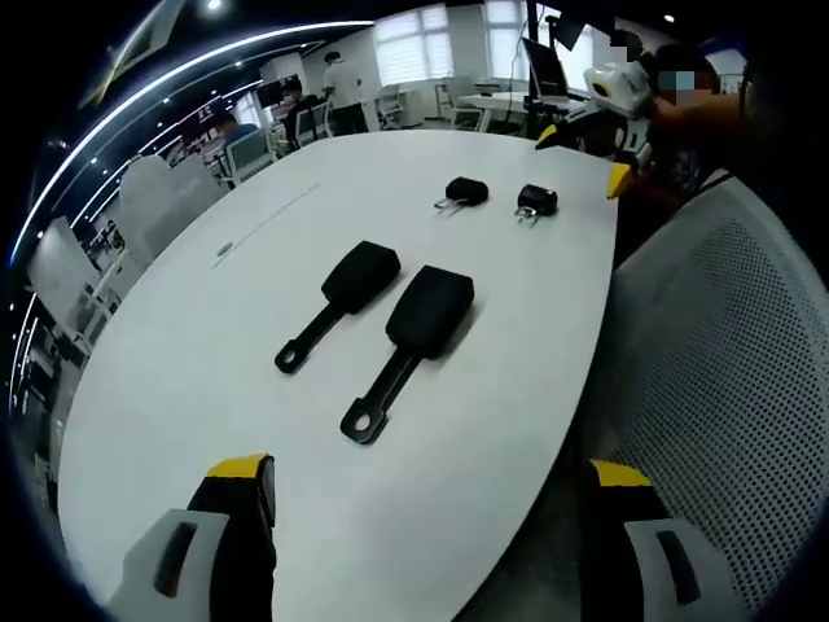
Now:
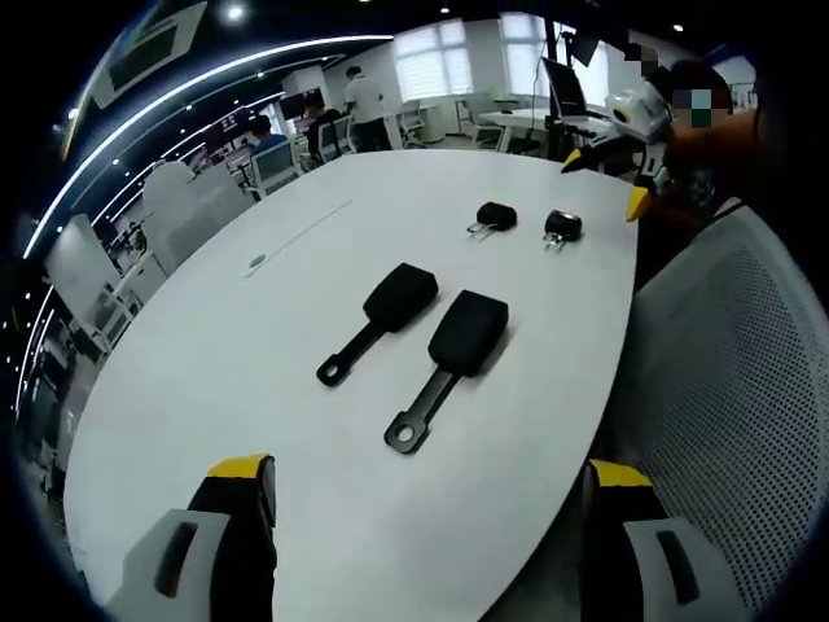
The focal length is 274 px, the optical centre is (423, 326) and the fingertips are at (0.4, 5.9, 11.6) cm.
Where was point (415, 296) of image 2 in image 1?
[375, 274]
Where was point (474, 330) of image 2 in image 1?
[436, 308]
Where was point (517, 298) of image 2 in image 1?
[485, 274]
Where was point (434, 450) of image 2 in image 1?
[394, 439]
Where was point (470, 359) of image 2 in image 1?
[432, 339]
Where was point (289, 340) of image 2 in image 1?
[251, 327]
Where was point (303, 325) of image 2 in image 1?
[265, 311]
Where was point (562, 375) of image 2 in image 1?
[534, 355]
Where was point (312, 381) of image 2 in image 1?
[271, 369]
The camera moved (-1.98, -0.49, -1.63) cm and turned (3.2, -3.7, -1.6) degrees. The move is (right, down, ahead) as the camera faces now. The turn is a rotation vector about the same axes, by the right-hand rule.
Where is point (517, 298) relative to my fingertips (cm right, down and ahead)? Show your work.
In image 1: (485, 274)
Lens distortion: too large to triangulate
Estimated depth ~ 27.5 cm
Right of the camera ~ 9.9 cm
Down from the camera ~ -2.9 cm
Offset = (right, down, depth) - fingertips = (9.9, -2.9, 27.5) - (0.4, 5.9, 11.6) = (9.5, -8.8, 15.9) cm
Between the fingers? no
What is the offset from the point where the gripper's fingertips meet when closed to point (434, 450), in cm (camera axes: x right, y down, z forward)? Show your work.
In image 1: (394, 439)
Lens distortion: too large to triangulate
Estimated depth ~ 19.2 cm
Right of the camera ~ 0.8 cm
Down from the camera ~ 9.3 cm
Offset = (right, down, depth) - fingertips = (0.8, 9.3, 19.2) - (0.4, 5.9, 11.6) = (0.4, 3.4, 7.6) cm
Between the fingers? no
